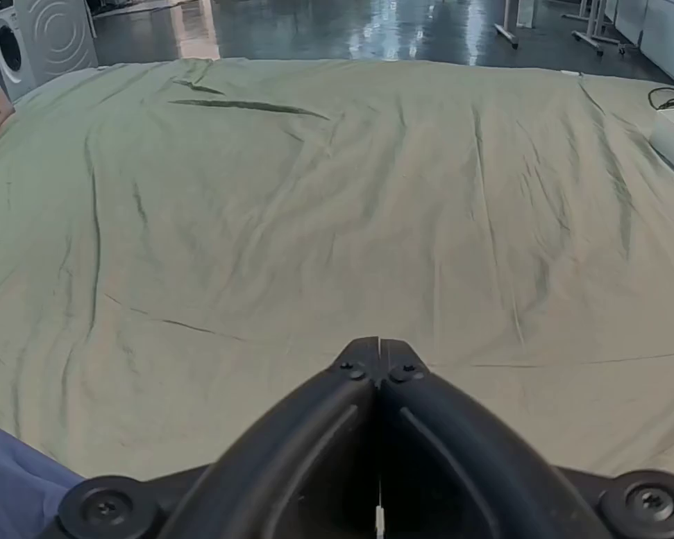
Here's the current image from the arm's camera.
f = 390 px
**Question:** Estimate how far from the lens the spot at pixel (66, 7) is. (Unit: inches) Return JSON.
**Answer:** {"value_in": 73.9}

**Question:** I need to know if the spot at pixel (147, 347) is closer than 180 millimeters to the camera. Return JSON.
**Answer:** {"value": false}

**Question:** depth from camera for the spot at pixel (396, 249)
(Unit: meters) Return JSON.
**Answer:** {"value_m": 0.414}

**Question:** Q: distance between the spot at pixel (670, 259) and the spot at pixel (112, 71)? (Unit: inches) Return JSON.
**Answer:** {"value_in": 55.3}

